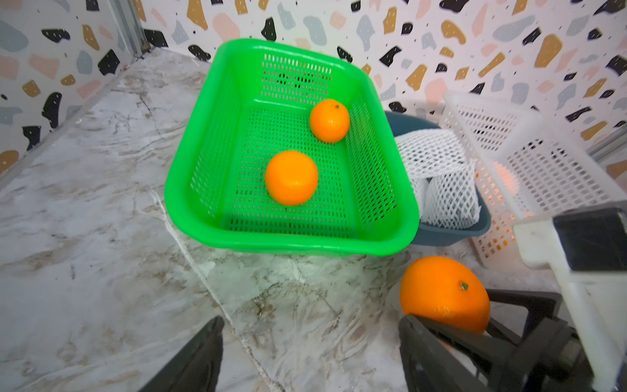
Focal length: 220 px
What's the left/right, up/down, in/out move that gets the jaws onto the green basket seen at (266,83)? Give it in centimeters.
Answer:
left by 8.1 cm, up by 9.0 cm and forward by 40.0 cm
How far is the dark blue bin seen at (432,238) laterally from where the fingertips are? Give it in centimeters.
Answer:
right by 16.8 cm
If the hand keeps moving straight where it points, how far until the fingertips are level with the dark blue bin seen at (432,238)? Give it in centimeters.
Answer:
roughly 18.6 cm
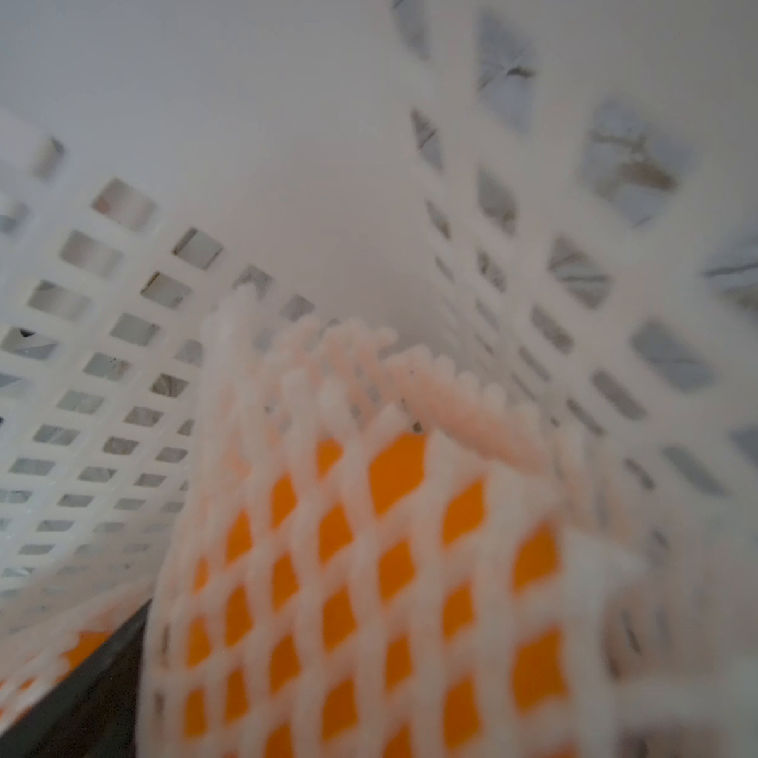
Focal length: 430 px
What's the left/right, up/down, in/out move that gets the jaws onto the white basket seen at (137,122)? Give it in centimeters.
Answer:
left by 3.3 cm, up by 9.1 cm and forward by 0.5 cm
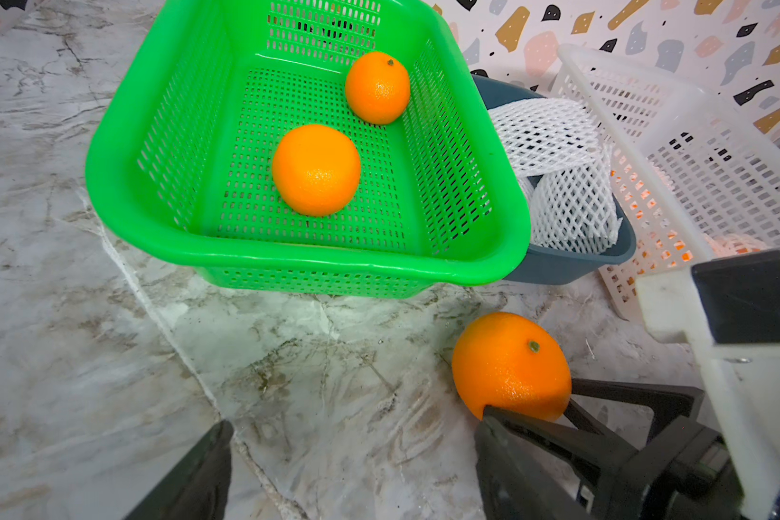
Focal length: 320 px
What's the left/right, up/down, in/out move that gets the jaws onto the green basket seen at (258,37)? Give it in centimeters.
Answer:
left by 10.9 cm, up by 13.2 cm and forward by 37.5 cm
